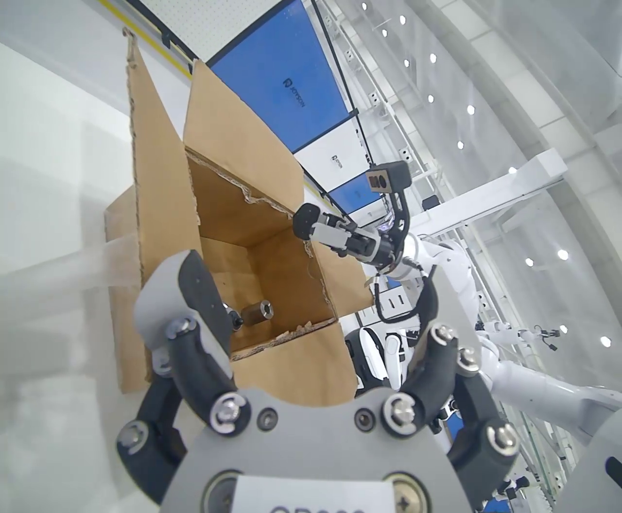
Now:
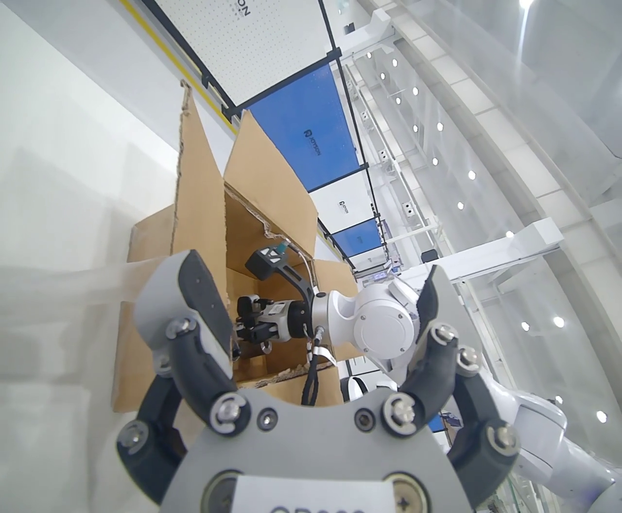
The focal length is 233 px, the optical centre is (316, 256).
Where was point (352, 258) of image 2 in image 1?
[351, 215]
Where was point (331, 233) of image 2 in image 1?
[327, 191]
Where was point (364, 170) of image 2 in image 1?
[354, 117]
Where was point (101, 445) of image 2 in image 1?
[118, 422]
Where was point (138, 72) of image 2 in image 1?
[91, 42]
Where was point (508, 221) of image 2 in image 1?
[510, 156]
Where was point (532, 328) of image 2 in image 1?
[536, 263]
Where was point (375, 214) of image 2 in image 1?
[371, 166]
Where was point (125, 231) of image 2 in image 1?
[98, 217]
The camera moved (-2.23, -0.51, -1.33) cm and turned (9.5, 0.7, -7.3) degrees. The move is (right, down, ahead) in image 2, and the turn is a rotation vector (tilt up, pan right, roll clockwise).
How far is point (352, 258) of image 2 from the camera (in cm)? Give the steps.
Match in image 1: (351, 215)
Lens distortion: small
With the camera's turn undone = (351, 215) rotated by (-9.5, -0.7, 7.3) degrees = (350, 258)
Disparity in x = 350 - 352 = -2 px, too small to triangulate
Depth by eye: about 578.7 cm
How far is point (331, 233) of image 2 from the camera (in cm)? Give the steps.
Match in image 1: (327, 191)
Lens distortion: small
With the camera's turn undone = (327, 191) rotated by (-9.5, -0.7, 7.3) degrees = (329, 233)
Disparity in x = 329 - 331 = -2 px, too small to triangulate
Depth by eye: about 446.2 cm
